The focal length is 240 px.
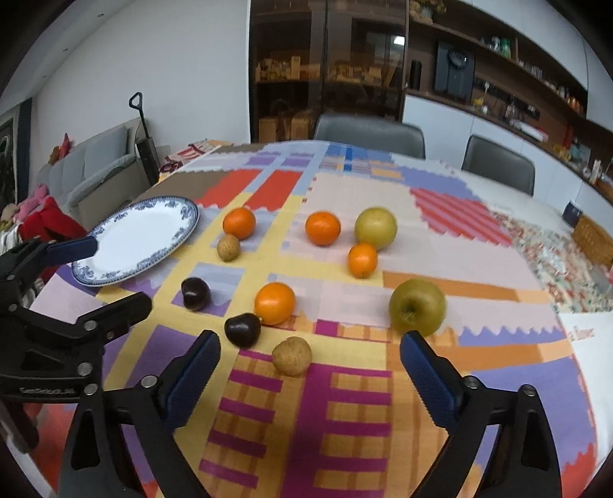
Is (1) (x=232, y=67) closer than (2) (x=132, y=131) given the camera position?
Yes

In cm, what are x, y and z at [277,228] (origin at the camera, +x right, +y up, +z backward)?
(-4.2, 4.5, -29.6)

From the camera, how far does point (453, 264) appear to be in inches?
10.12

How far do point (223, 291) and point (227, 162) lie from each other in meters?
0.435

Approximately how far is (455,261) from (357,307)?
15.7 cm

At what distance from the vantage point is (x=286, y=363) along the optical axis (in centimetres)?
14.6

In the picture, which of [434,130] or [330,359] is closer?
[330,359]

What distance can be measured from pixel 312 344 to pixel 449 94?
167.4 cm

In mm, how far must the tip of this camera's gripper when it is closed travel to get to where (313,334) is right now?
60

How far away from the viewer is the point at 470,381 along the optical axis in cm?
6.4

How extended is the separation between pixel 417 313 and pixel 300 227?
0.612ft

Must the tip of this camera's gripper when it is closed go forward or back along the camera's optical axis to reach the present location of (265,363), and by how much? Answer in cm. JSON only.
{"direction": "forward", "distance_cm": 3.4}

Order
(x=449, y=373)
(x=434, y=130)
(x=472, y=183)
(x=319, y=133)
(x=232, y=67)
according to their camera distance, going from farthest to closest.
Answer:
(x=232, y=67)
(x=434, y=130)
(x=319, y=133)
(x=472, y=183)
(x=449, y=373)

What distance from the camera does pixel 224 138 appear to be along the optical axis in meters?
1.526

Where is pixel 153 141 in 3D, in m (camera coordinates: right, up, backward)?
(-1.297, 1.012, -1.435)

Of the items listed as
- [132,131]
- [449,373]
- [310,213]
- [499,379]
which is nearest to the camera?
[449,373]

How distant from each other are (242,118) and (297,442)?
70.89 inches

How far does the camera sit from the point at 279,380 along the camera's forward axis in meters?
0.154

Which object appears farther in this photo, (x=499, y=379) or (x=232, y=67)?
(x=232, y=67)

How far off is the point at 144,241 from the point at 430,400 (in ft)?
1.138

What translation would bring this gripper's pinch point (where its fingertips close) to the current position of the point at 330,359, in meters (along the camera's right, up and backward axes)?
(0.014, -0.035, -0.040)

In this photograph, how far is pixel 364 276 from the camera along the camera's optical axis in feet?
0.746

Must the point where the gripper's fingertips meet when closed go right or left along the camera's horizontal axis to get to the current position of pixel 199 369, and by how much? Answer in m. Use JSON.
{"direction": "left", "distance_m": 0.047}

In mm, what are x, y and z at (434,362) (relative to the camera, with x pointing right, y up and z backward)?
(50, -39, -79)

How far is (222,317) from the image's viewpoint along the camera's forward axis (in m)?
0.193

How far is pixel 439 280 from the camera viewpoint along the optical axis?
234mm

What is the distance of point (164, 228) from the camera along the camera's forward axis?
0.288 m
